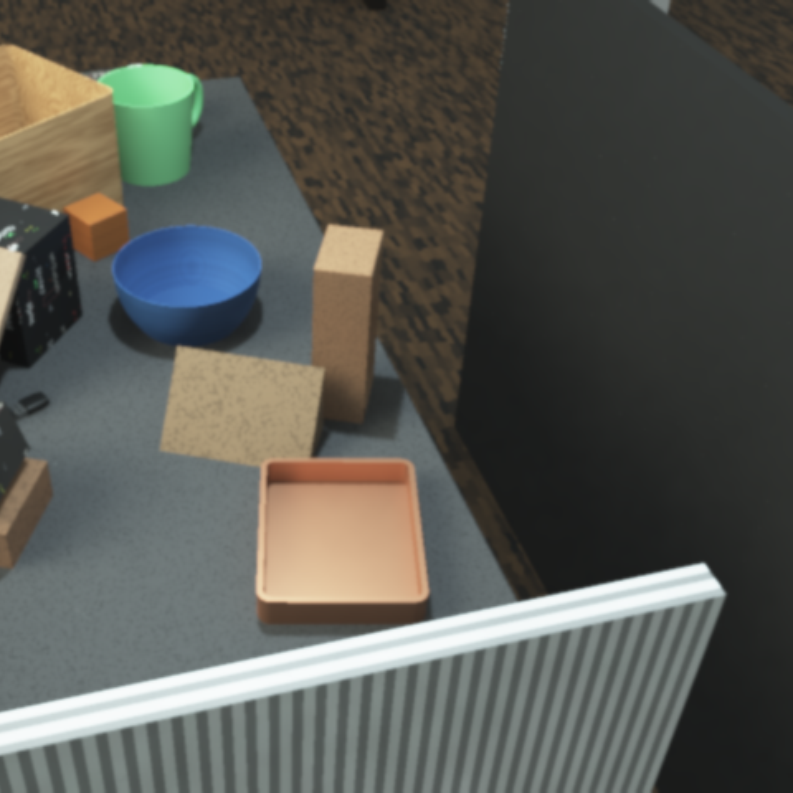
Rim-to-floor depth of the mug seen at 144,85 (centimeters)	9
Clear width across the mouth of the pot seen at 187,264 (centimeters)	12
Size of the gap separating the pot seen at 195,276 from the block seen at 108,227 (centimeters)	7
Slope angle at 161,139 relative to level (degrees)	85
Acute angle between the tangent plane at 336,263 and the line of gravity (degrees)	88
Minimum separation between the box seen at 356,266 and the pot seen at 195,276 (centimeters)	8
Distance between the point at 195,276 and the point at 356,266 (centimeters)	26
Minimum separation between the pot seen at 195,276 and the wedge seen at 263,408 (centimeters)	6
